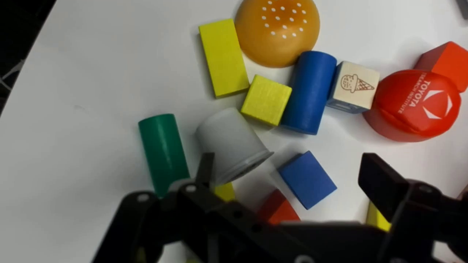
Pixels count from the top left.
To move the green cylinder at (162,151) onto the spot of the yellow cube at (266,100) by the shortest path, which way does it go in the image, left or right? right
A tool is carried from the green cylinder at (162,151) straight over to the yellow cube at (266,100). Does it head left or right in the picture? right
If you index the photo as a matrix with rows counted from the top, does the grey coffee pod sit in a later row than the yellow cube at (266,100)? yes
